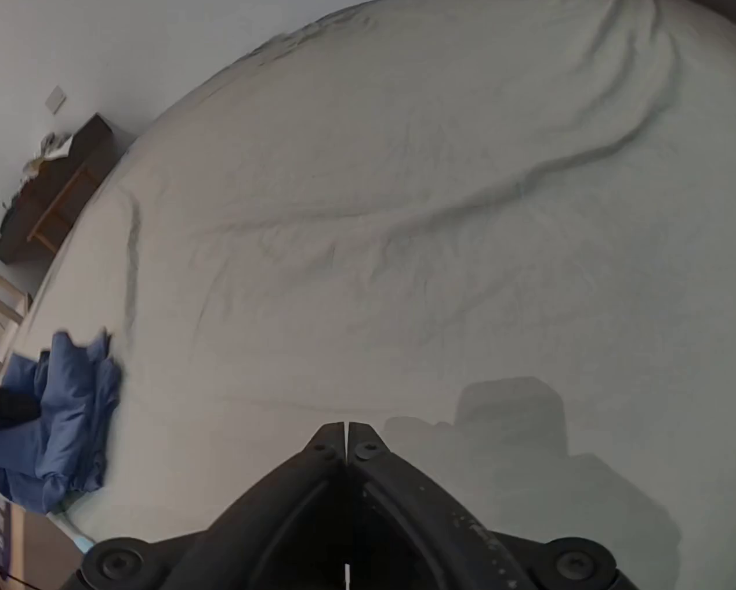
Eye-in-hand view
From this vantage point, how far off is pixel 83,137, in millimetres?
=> 1048 millimetres
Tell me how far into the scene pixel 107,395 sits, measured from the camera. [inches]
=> 10.0 inches
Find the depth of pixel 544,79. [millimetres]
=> 268 millimetres
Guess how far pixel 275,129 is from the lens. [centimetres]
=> 42.2 centimetres
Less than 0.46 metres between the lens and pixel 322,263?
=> Yes
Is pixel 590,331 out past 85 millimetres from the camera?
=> Yes
